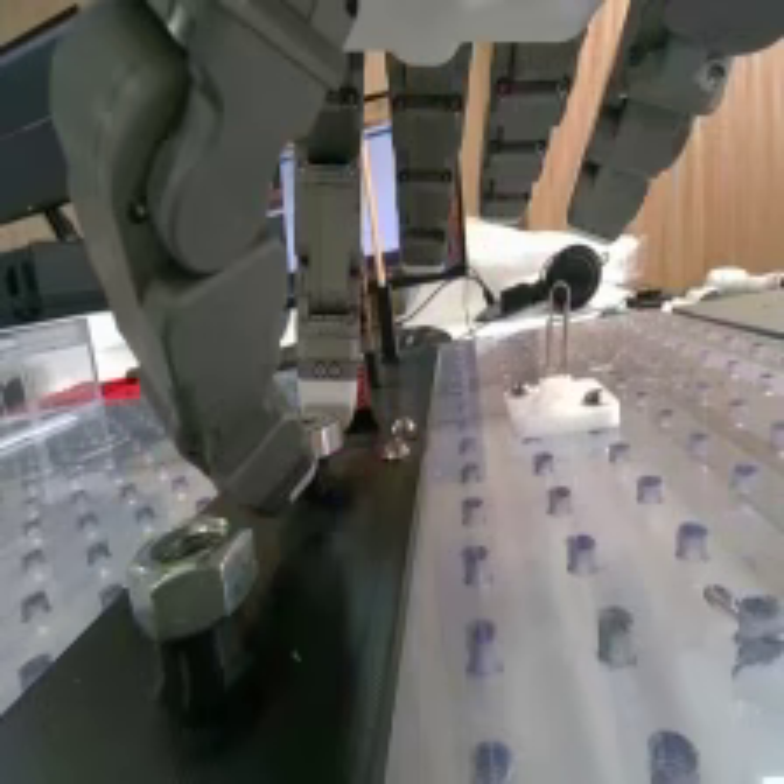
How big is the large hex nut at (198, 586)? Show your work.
Real size ≈ 1.7 cm
Edge pixels: (172, 534), (216, 622)
Size in pixels = sqrt((216 - 172)^2 + (622 - 534)^2) = 98 px
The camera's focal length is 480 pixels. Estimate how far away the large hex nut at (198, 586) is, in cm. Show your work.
Depth = focal length * real size / size in pixels = 480 * 1.7 / 98 = 8.3 cm
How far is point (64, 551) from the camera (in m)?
0.16
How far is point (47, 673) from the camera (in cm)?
9.3
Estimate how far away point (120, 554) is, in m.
0.15
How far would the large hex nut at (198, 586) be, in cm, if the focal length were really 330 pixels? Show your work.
Depth = focal length * real size / size in pixels = 330 * 1.7 / 98 = 5.7 cm
